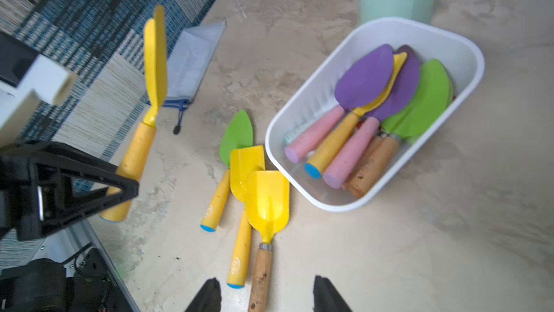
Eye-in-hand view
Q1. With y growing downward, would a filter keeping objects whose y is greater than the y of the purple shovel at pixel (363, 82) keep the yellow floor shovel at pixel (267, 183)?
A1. Yes.

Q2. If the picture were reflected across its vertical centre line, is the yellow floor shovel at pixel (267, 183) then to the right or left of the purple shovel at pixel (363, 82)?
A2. Right.

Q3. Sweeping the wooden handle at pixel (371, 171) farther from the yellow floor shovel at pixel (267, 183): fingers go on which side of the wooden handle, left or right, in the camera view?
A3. Left.

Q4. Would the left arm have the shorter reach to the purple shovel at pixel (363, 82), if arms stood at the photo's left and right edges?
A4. No.

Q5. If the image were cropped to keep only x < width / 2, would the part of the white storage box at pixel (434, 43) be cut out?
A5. Yes.

